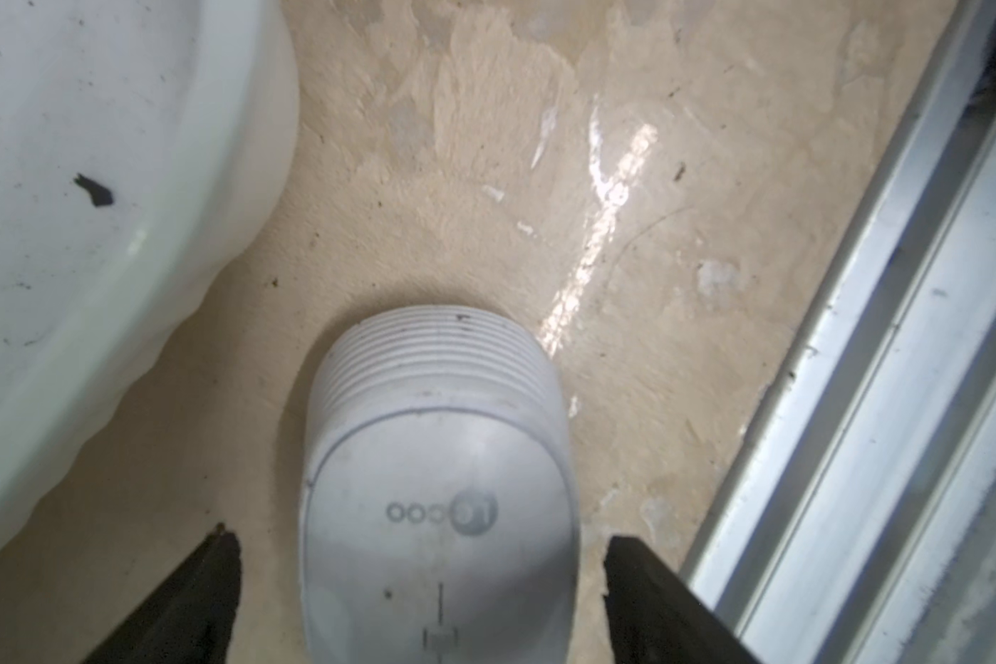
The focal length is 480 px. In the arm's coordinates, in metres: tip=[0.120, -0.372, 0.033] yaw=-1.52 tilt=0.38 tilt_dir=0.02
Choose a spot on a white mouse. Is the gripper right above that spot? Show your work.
White mouse: at (438, 524)
Spot straight below the gripper: (431, 560)
Gap right in the picture ~ 0.001 m
Gap up in the picture ~ 0.014 m
Picture right, in the arm's axes = (cos(yaw), sin(yaw)) = (cos(-1.52), sin(-1.52)) = (0.051, -0.999)
Picture up, in the arm's axes = (-sin(yaw), cos(yaw)) = (0.999, 0.051)
Move = gap right * picture right + gap up * picture up = 0.001 * (0.051, -0.999) + 0.014 * (0.999, 0.051) = (0.014, 0.000) m
New position = tip + move = (0.120, -0.372) + (0.014, 0.000) = (0.134, -0.372) m
Length of the move = sqrt(0.014**2 + 0.000**2) = 0.014 m
Lined up (within 0.02 m)? 0.014 < 0.02, so yes
